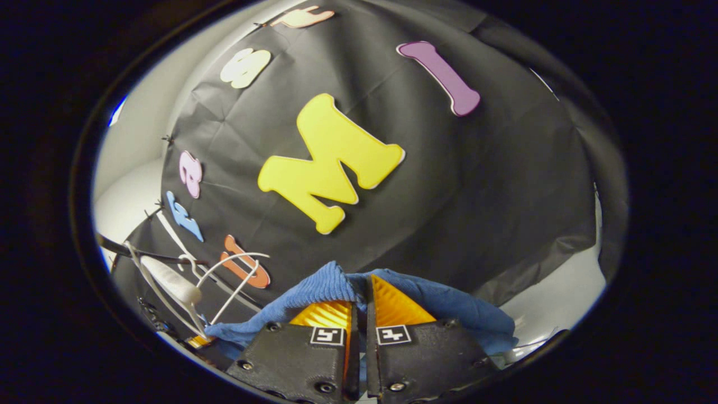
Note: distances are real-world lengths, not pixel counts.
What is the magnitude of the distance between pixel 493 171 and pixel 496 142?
107 millimetres

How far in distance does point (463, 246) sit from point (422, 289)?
52.6 centimetres

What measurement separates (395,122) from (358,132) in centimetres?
9.8

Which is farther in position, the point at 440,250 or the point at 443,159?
the point at 440,250

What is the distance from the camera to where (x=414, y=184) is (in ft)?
1.495

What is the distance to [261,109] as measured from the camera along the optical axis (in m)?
0.407

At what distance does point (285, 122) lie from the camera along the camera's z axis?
416 millimetres

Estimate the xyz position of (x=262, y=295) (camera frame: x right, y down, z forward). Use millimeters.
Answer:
(-503, 526, 727)

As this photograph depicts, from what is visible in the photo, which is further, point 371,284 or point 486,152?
point 486,152

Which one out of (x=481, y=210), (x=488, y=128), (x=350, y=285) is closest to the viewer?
(x=350, y=285)

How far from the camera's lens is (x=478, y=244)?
54.1 cm

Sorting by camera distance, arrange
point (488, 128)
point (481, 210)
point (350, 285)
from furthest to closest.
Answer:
point (481, 210) → point (488, 128) → point (350, 285)

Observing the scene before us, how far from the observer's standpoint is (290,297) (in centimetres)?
10.5

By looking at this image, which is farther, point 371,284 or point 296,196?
point 296,196

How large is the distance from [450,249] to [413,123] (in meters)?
0.462

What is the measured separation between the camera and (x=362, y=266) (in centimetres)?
56.8

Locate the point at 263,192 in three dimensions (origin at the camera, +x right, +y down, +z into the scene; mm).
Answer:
(-301, -50, 504)

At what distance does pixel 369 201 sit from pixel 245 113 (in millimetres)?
512

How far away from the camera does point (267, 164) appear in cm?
46.1

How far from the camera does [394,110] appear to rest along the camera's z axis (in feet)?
1.274

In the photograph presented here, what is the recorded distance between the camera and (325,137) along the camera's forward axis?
0.418 metres

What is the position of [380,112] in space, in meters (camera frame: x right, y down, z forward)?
(0.053, -0.268, 0.393)

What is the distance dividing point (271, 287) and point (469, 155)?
0.970 metres
